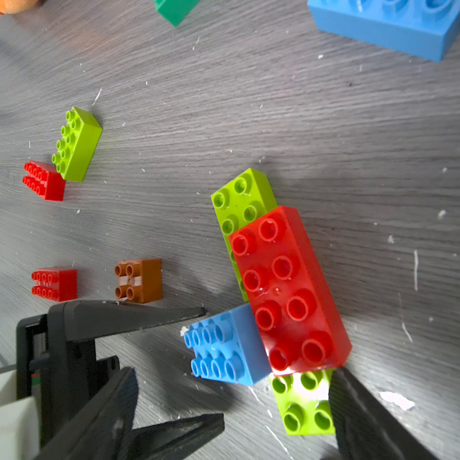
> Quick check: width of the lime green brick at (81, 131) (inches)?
My estimate is 1.6 inches.
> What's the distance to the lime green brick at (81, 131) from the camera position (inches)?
That's 10.2 inches.
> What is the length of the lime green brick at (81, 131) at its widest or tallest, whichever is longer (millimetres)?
Around 72 millimetres long.
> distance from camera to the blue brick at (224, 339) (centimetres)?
The depth is 12.1 centimetres.
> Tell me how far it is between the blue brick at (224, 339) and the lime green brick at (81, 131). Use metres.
It's about 0.250 metres.
